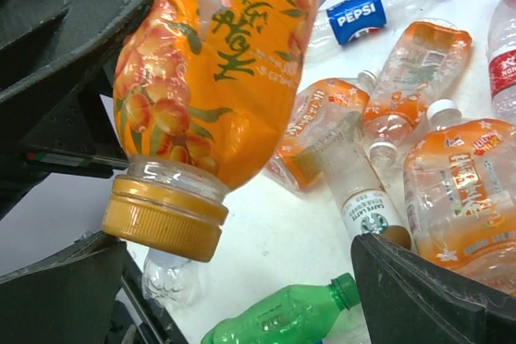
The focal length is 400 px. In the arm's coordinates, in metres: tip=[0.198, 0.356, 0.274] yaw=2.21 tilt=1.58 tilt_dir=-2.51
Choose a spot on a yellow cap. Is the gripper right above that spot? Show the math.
Yellow cap: pixel (159, 216)
Spot straight below the gripper: (236, 240)
Error right in the image ~ -0.003 m
Error up in the image ~ -0.013 m, after correcting for the viewing angle (in raw pixels, the point is above the landing spot)
Image right, in the arm's axes = (cos(yaw), sin(yaw)) = (cos(2.21), sin(2.21)) = (-0.597, 0.803)
Image up, in the arm's axes = (-sin(yaw), cos(yaw)) = (-0.803, -0.597)
Move = error right * image right + error up * image up = -0.003 * (-0.597, 0.803) + (-0.013) * (-0.803, -0.597) = (0.012, 0.005) m
Goal = tip + move = (0.198, 0.356) + (0.012, 0.005) = (0.210, 0.361) m
Distance to move = sqrt(0.012**2 + 0.005**2) = 0.013 m
Lined up (within 0.02 m)? 0.013 < 0.02, so yes
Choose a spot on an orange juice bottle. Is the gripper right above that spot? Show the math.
Orange juice bottle: pixel (485, 223)
Spot straight below the gripper: (236, 240)
Error right in the image ~ 0.099 m
Error up in the image ~ 0.095 m
Image right, in the arm's axes = (cos(yaw), sin(yaw)) = (cos(2.21), sin(2.21)) = (-0.597, 0.803)
Image up, in the arm's axes = (-sin(yaw), cos(yaw)) = (-0.803, -0.597)
Move = error right * image right + error up * image up = 0.099 * (-0.597, 0.803) + 0.095 * (-0.803, -0.597) = (-0.135, 0.023) m
Goal = tip + move = (0.198, 0.356) + (-0.135, 0.023) = (0.063, 0.379) m
Distance to move = sqrt((-0.135)**2 + 0.023**2) = 0.137 m
Lined up (within 0.02 m)? 0.137 >= 0.02, so no
